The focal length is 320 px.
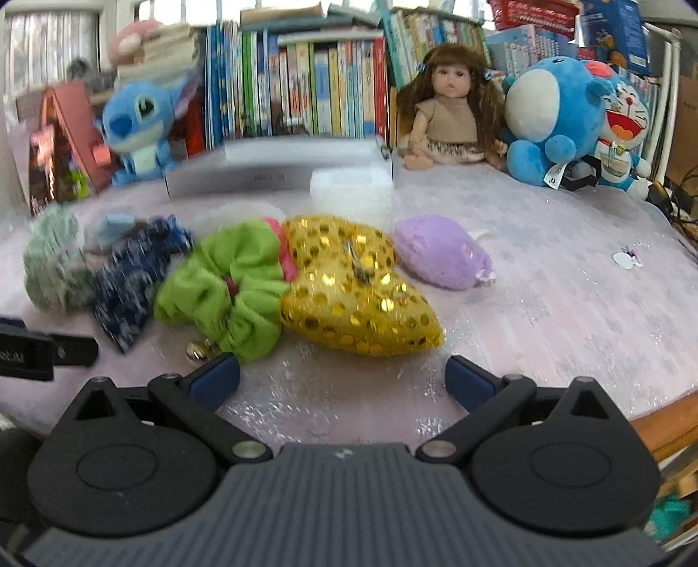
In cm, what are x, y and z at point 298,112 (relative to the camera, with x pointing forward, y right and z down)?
(58.6, -9.4, -33.0)

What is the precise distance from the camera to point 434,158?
1.601 feet

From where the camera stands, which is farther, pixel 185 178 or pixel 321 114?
pixel 321 114

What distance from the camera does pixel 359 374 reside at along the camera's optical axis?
156mm

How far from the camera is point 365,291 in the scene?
0.508 feet

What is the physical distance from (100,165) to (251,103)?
0.330m

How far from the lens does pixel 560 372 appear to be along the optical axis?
149 mm

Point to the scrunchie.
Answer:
(231, 284)

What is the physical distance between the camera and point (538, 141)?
408 millimetres

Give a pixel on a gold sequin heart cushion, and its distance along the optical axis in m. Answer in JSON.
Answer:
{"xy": [349, 288], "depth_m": 0.150}

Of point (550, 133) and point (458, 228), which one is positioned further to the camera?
point (550, 133)

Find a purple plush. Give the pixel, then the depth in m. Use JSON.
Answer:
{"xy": [441, 257], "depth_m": 0.190}

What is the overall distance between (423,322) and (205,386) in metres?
0.106

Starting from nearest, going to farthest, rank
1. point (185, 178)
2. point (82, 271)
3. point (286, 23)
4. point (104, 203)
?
point (82, 271)
point (185, 178)
point (104, 203)
point (286, 23)

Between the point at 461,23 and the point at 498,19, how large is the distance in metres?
0.124

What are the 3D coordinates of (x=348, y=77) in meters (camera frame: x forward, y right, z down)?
(0.553, 0.006, -0.394)

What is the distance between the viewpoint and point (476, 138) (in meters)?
0.497

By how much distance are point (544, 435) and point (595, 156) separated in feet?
2.014

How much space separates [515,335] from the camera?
175 millimetres

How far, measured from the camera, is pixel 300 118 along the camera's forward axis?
0.592m
